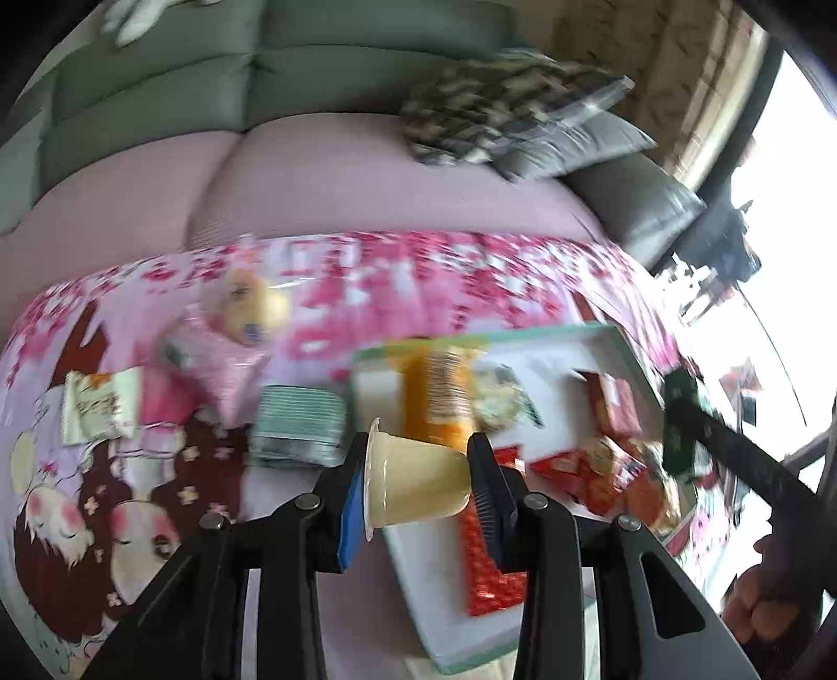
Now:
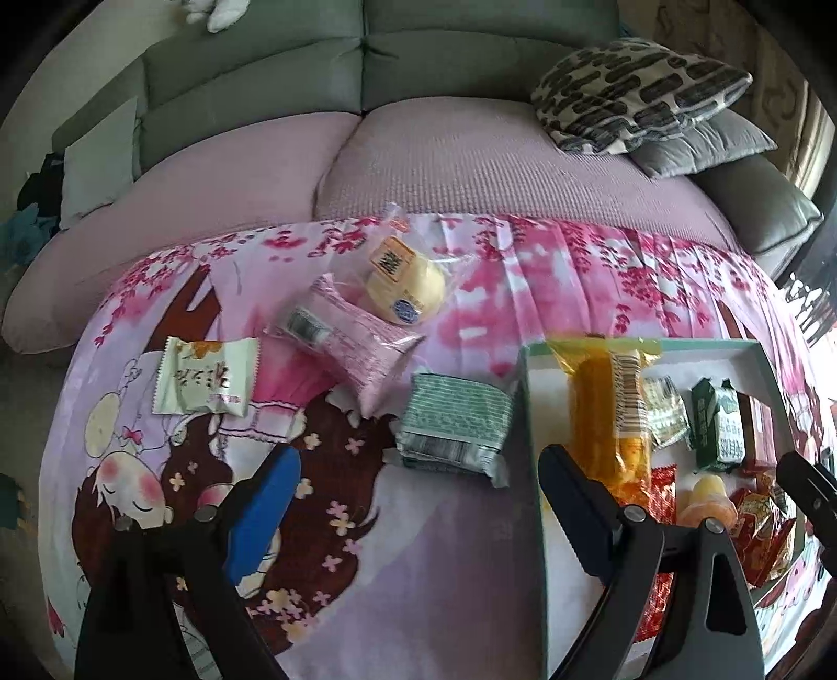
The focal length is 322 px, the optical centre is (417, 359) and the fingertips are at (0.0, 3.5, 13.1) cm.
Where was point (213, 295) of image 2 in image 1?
[102, 330]
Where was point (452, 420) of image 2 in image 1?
[295, 423]
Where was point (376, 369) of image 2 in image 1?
[231, 385]
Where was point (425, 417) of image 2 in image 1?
[273, 423]
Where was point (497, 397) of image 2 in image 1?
[331, 399]
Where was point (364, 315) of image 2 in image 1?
[221, 340]
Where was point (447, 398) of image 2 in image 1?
[290, 405]
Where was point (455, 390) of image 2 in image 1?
[296, 397]
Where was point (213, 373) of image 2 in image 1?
[107, 402]
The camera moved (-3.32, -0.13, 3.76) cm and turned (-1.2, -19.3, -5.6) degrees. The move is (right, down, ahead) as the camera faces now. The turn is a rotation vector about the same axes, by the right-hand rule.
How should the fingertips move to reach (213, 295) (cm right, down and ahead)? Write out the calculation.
Same point in image 1: (102, 330)
Lens distortion: too large to triangulate
Depth by eye: about 25.5 cm
Right of the camera: about -19.2 cm
Down from the camera: about -6.0 cm
Offset = (right, down, depth) - fingertips = (-19.2, -6.0, 25.5) - (0.0, 3.5, 13.1) = (-19.2, -9.5, 12.4) cm
If I closed now, would that point be between the fingertips? no
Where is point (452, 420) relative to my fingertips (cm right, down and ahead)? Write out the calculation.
Same point in image 1: (295, 423)
Lens distortion: too large to triangulate
Depth by eye: about 17.3 cm
Right of the camera = (x - centre x) * depth / focal length = (452 - 417) * 17.3 / 322 = 1.9 cm
Down from the camera = (y - centre y) * depth / focal length = (420 - 359) * 17.3 / 322 = 3.3 cm
Offset = (right, down, depth) - fingertips = (1.9, 3.3, 17.3) - (0.0, 3.5, 13.1) = (1.9, -0.2, 4.2) cm
If I closed now, would that point be between the fingertips? no
